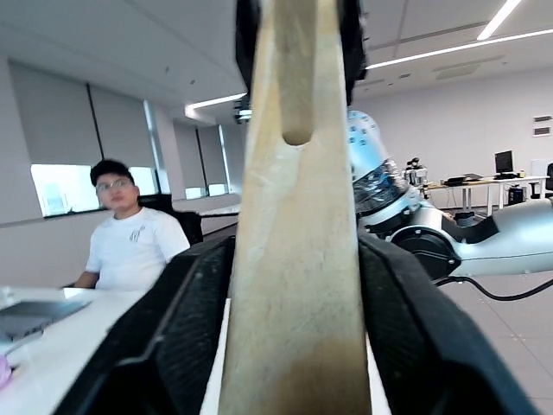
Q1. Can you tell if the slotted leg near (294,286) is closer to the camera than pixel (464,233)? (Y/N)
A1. Y

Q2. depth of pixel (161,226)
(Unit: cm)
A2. 128.7

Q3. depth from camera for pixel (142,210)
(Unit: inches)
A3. 52.1

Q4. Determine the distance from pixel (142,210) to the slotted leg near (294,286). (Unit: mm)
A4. 1447

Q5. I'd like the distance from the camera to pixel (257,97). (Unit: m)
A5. 0.100

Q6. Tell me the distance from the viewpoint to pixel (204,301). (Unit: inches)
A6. 2.8

